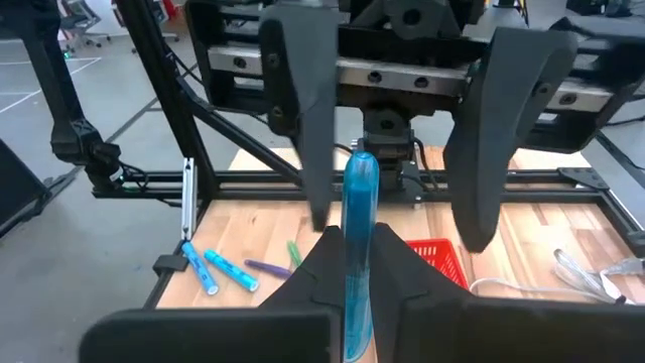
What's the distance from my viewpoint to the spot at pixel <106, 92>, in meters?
Around 3.425 m.
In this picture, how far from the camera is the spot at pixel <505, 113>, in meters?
Around 0.108 m.
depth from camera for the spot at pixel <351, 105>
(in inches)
6.4 in or so.
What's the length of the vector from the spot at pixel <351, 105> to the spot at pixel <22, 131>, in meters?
I get 3.805 m.
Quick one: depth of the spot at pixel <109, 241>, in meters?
Somewhere near 1.769 m.
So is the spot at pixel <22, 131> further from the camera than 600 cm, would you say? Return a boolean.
false
